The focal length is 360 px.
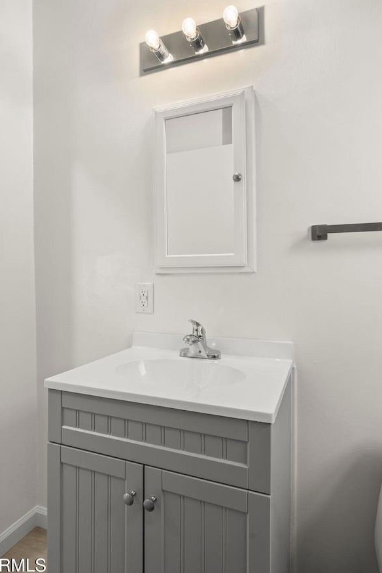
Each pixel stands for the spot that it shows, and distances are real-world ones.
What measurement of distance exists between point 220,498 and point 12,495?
1.16 m

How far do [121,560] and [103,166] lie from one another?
137 centimetres

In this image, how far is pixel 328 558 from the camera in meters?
1.20

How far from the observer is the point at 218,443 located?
864 millimetres

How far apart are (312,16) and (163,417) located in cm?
136

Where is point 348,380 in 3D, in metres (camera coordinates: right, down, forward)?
(0.51, 0.31, 1.19)

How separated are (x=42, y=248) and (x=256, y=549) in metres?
1.41

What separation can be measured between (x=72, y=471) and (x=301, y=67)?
1467 mm

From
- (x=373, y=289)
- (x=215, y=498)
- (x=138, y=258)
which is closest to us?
(x=215, y=498)

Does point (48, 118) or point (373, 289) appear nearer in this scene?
point (373, 289)

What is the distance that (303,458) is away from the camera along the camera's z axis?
48.7 inches

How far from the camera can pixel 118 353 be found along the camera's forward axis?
1382 mm

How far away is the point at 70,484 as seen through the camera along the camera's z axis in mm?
1031

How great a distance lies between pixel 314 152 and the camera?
1.21 meters

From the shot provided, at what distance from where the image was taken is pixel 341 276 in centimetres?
118

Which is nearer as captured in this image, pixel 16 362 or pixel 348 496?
pixel 348 496

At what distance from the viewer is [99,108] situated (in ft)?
5.04

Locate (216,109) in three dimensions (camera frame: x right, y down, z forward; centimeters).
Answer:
(10, -65, 132)

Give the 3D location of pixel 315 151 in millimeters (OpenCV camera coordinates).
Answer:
(420, -455, 1206)

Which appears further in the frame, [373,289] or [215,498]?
[373,289]

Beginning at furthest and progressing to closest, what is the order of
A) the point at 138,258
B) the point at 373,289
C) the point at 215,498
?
the point at 138,258, the point at 373,289, the point at 215,498

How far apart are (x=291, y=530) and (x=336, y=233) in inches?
40.0

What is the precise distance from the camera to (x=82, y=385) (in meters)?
0.99
